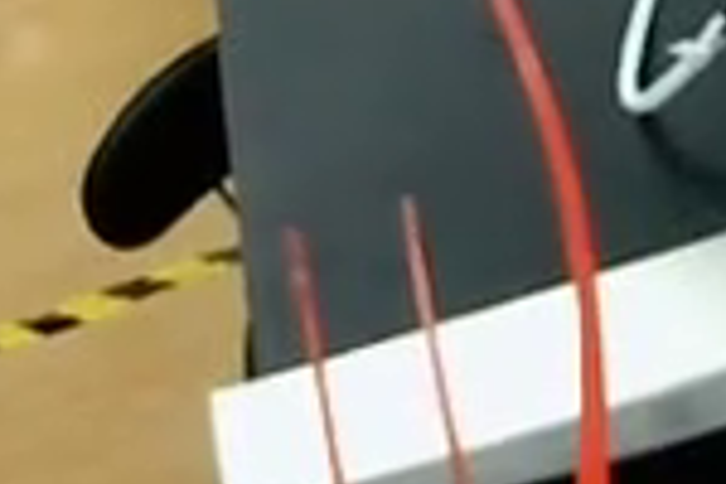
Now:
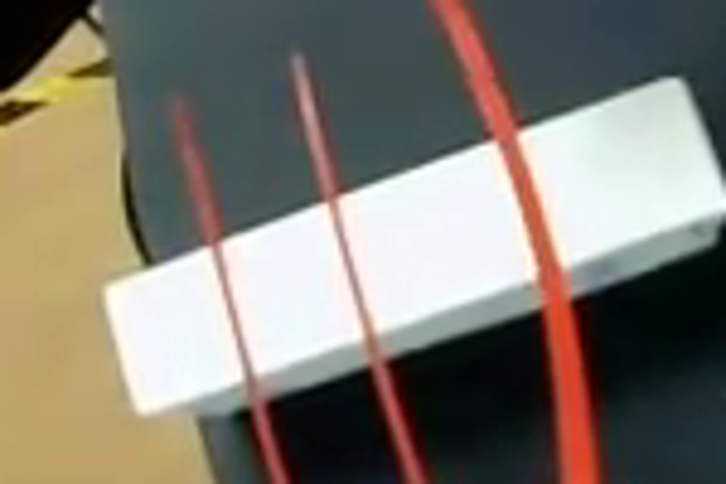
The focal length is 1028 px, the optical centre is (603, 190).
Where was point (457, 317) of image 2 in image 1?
[543, 445]
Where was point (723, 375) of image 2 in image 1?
out of view
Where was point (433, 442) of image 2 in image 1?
out of view
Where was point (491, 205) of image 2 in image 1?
[578, 336]
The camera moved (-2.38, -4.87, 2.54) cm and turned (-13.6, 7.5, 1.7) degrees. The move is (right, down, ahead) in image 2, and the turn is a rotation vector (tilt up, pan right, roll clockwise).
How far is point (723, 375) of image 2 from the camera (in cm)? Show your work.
Same point in image 1: out of view, so can't triangulate
Depth: about 52.2 cm
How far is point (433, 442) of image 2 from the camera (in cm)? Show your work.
Same point in image 1: out of view, so can't triangulate
Depth: about 52.0 cm
